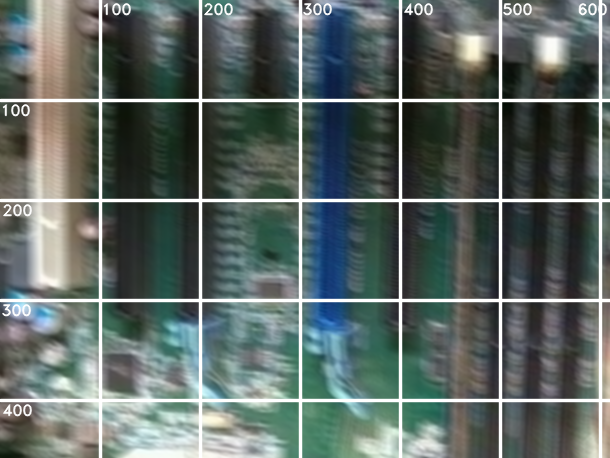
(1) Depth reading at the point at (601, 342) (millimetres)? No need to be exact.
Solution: Roughly 196 millimetres
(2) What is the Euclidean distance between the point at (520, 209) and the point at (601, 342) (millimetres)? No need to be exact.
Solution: Roughly 45 millimetres
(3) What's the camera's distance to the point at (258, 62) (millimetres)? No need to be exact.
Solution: Roughly 208 millimetres
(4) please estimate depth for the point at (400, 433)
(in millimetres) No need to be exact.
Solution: Roughly 209 millimetres
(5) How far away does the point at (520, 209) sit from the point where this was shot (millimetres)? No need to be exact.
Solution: Roughly 202 millimetres
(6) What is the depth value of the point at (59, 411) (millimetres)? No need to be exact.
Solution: Roughly 232 millimetres
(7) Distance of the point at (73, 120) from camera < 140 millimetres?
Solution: No
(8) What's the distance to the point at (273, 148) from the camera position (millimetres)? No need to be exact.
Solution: Roughly 218 millimetres
